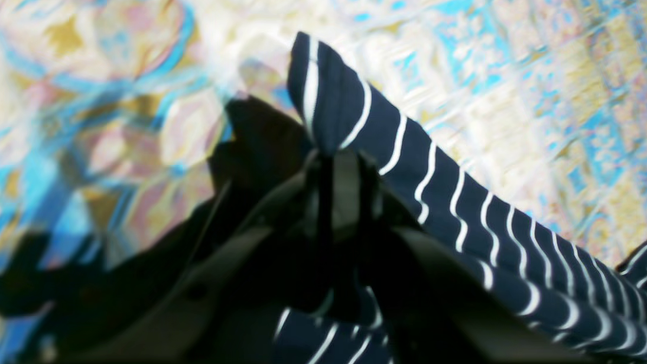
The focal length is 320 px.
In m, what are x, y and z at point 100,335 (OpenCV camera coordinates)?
(-0.093, 0.065, 0.136)

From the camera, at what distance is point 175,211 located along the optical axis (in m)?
0.154

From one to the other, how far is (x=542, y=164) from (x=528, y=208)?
0.164 feet

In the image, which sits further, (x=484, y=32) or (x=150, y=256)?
(x=484, y=32)

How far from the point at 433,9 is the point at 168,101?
0.208 metres

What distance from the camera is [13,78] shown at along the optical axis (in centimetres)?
14.1

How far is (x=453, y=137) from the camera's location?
24.3 cm

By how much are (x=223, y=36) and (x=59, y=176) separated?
0.103m

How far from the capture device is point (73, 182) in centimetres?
14.3

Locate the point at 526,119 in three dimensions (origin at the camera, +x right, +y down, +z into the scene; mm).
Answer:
(187, -58, 286)

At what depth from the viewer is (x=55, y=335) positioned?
13.1 cm

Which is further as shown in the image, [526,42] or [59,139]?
[526,42]

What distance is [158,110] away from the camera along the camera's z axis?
0.526 ft

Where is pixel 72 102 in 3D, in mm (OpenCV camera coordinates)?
(-111, -35, 148)

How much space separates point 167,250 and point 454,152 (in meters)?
0.203

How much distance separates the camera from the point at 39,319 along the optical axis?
0.427ft

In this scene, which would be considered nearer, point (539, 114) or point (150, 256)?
point (150, 256)

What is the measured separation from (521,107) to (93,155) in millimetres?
320

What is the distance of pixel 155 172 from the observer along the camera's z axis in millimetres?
155

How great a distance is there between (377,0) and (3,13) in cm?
20.3

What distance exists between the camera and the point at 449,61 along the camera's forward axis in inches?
9.87
